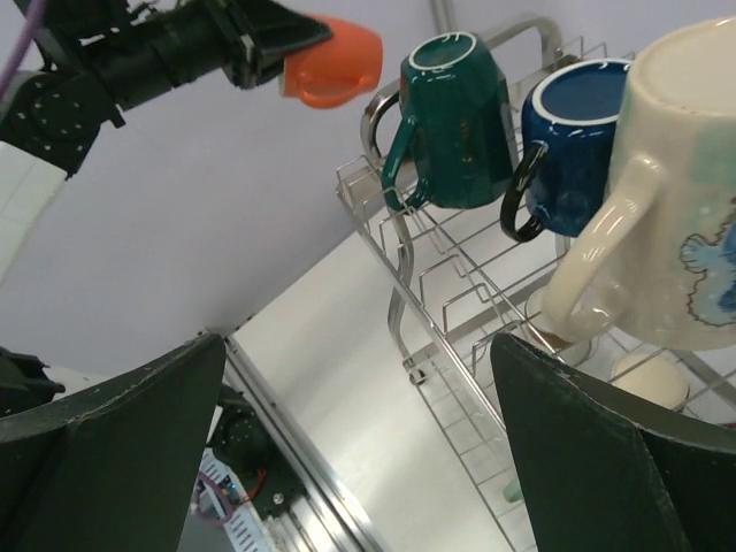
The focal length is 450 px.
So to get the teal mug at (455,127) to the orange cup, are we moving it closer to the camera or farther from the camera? Farther
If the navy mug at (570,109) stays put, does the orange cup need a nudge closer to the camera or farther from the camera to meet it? Closer
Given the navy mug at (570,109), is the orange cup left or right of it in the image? Left
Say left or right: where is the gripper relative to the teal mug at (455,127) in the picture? Left
